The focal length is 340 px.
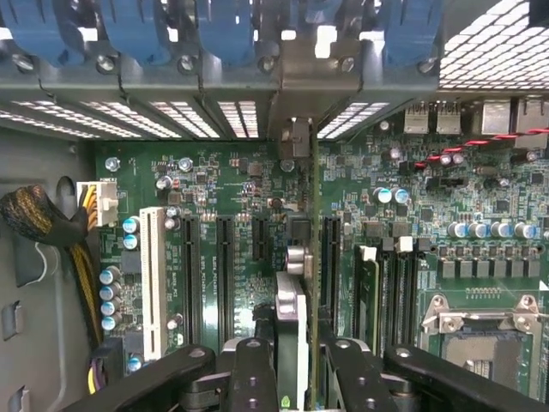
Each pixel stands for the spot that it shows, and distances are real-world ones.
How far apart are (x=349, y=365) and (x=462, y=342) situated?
0.150 meters

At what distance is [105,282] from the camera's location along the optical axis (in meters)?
0.191

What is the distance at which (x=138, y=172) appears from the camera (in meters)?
0.194

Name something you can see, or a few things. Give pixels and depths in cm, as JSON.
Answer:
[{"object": "gpu", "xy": [294, 313], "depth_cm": 12.9}, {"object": "CPU socket", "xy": [479, 342], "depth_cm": 20.5}]

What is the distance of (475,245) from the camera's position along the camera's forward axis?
0.202 m

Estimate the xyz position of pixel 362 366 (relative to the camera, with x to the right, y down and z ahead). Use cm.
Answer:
(2.5, 4.3, 9.3)

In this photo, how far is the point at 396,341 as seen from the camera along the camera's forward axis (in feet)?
0.665

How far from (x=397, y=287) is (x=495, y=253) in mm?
63

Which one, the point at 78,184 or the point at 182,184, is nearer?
the point at 78,184

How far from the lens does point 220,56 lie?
7.8 cm

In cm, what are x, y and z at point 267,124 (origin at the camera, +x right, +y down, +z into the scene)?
(-0.3, -3.6, 14.1)

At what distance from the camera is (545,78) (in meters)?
0.144

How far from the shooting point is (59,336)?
0.172m

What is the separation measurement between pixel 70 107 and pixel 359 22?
8.9cm

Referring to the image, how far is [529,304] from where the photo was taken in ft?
0.675

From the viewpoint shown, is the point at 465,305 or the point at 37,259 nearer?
the point at 37,259

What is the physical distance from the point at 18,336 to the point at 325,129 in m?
0.162

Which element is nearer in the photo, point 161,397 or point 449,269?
point 161,397
